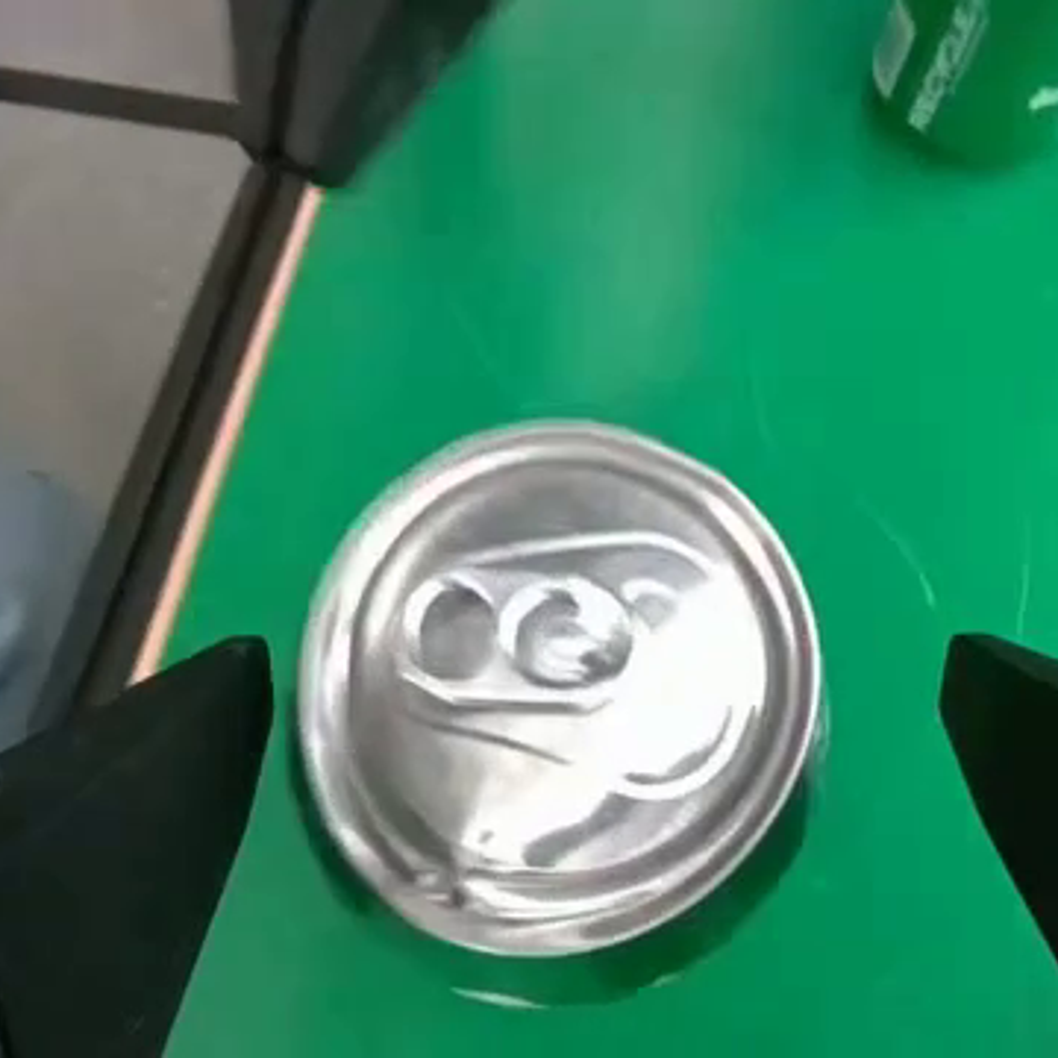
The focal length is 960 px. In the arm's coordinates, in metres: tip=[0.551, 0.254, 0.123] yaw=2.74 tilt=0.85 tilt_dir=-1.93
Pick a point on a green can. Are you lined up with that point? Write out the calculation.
Green can: at (565, 683)
Spot straight below the gripper: (628, 688)
Error right in the picture ≈ -0.007 m
Error up in the picture ≈ -0.003 m
Picture right, in the arm's axes = (cos(yaw), sin(yaw)) = (cos(2.74), sin(2.74)) = (-0.920, 0.391)
Picture up, in the arm's axes = (-sin(yaw), cos(yaw)) = (-0.391, -0.920)
Move = error right × picture right + error up × picture up = -0.007 × (-0.920, 0.391) + (-0.003) × (-0.391, -0.920) = (0.008, 0.000) m
New position = tip + move = (0.551, 0.254) + (0.008, 0.000) = (0.559, 0.254) m
Length of the move = √(0.008² + 0.000²) = 0.008 m
Lined up (within 0.02 m)? 0.008 < 0.02, so yes
